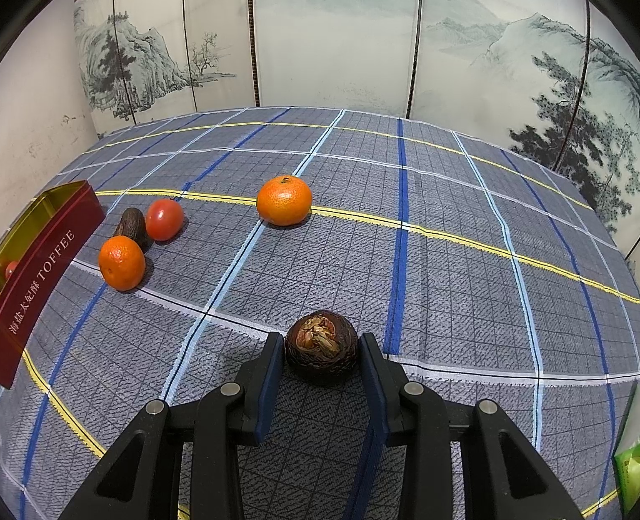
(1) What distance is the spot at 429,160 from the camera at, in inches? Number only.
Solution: 11.0
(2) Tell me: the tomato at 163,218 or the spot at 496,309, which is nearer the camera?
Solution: spot at 496,309
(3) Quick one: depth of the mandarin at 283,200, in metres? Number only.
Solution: 0.170
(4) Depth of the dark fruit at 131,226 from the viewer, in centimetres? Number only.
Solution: 15.4
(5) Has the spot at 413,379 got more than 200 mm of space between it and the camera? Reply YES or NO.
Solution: NO
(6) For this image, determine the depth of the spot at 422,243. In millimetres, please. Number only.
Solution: 177
